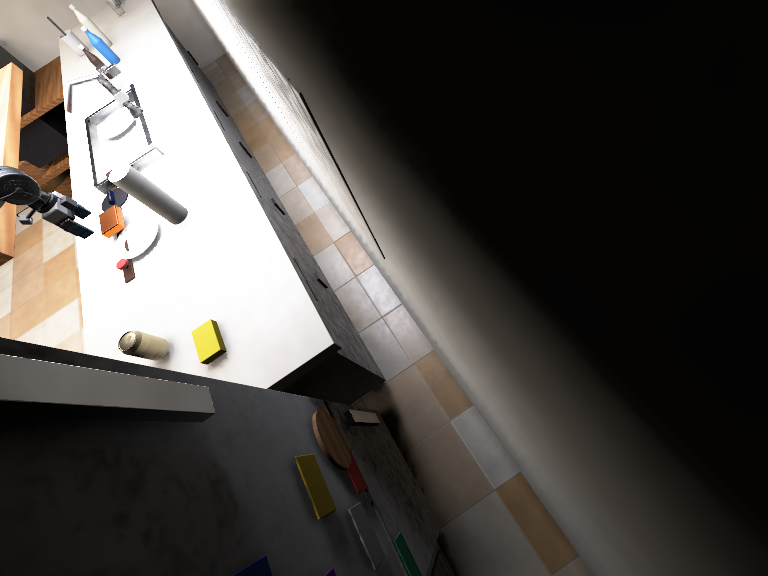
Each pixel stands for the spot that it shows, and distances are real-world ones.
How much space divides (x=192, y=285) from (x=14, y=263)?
3.555 m

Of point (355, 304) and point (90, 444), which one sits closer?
point (90, 444)

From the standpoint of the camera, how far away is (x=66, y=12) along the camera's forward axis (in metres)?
2.996

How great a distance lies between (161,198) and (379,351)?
1294mm

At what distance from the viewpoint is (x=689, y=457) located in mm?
148

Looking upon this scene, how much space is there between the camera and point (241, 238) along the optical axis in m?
1.256

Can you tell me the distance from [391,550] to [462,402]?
891mm

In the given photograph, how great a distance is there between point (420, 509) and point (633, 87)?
1.622 metres

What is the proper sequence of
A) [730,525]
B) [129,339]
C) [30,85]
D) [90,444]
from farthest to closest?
[30,85] > [129,339] > [90,444] > [730,525]

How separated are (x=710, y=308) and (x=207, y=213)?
1.566 meters

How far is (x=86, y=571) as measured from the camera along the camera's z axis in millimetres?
298

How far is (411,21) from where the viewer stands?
0.137 m

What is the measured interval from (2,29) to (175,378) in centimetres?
461.7

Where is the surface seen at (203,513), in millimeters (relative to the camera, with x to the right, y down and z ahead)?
(-250, 312, 440)

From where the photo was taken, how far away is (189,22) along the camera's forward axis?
346.9cm

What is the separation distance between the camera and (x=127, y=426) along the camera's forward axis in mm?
418

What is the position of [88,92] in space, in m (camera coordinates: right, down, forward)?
(-1.999, -1.323, 2.151)

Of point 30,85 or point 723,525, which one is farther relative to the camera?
point 30,85

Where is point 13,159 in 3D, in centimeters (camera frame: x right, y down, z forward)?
(-152.9, -53.0, 131.2)

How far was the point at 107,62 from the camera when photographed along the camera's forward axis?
227.3 centimetres

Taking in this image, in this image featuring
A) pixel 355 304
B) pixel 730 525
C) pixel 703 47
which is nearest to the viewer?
pixel 703 47

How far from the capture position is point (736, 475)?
0.126 metres

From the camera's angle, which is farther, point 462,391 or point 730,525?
point 462,391
